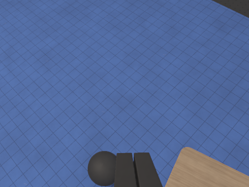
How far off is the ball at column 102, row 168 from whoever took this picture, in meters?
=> 0.382 meters
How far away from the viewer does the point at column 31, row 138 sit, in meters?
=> 0.470 meters
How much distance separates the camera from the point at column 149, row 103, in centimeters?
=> 49.7 centimeters
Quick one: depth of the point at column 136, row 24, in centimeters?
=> 60.8 centimeters
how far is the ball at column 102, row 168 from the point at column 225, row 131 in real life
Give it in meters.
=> 0.241 meters
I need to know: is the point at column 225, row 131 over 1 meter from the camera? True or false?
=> false
